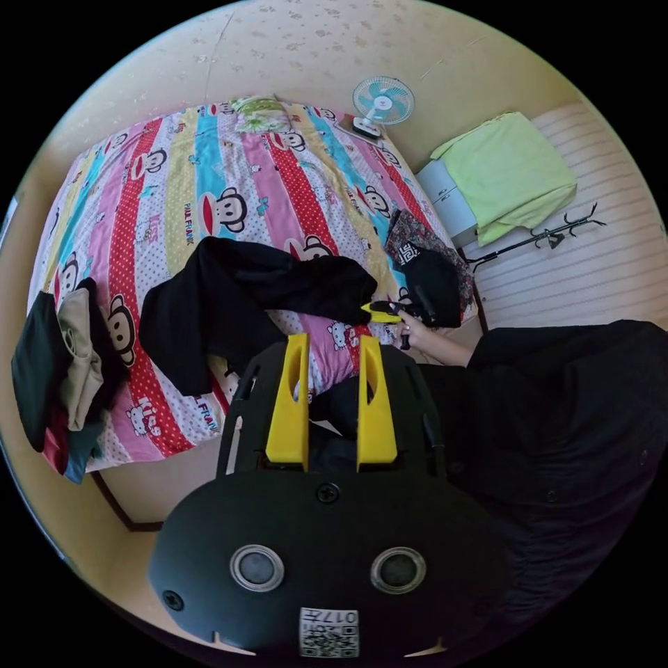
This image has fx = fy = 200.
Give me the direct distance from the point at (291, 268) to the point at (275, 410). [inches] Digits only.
19.2
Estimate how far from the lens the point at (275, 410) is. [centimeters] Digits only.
7.5
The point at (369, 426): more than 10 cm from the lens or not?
No.
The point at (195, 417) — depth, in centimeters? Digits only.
37.4
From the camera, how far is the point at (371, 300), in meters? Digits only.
0.635
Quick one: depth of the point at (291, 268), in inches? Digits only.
19.6
